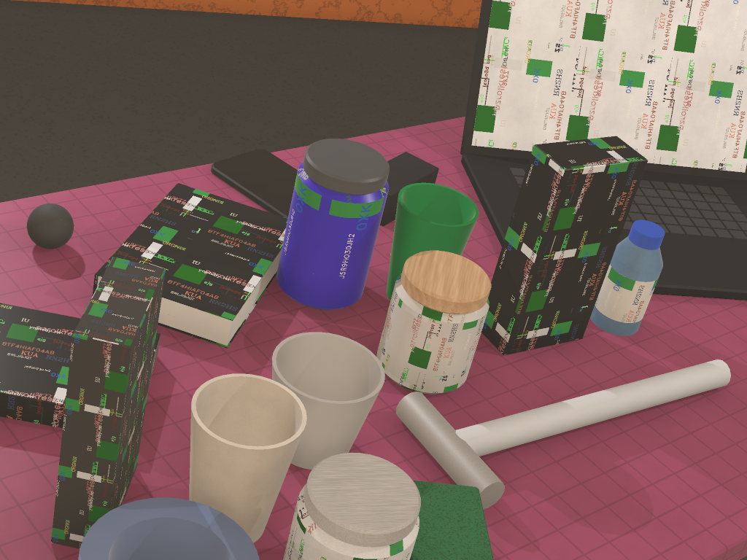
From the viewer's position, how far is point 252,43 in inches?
139.61

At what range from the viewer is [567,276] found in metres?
1.131

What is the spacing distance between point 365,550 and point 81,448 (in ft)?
0.617

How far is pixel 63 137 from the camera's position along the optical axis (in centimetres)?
291.0

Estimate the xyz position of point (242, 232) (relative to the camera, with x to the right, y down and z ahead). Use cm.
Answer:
(-11.8, -4.2, 117.3)

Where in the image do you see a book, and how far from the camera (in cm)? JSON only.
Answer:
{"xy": [206, 260], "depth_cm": 112.4}

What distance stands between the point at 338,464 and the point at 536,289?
1.115ft

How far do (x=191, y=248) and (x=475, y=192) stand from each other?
376 mm

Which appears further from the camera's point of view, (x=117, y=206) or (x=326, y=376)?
(x=117, y=206)

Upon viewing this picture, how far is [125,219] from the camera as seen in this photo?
1.205 m

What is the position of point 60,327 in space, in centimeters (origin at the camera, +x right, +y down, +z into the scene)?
(-24.4, 3.7, 101.6)

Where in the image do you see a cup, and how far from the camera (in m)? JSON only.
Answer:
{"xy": [327, 379], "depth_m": 1.005}

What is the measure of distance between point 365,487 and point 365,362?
17.1cm

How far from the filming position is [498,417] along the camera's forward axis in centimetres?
107.5

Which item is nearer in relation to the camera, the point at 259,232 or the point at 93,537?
the point at 93,537

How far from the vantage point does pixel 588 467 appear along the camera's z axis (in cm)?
104.6

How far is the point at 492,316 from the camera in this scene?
3.792ft

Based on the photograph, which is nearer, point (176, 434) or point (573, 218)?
point (176, 434)

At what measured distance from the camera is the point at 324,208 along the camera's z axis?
1.090 metres
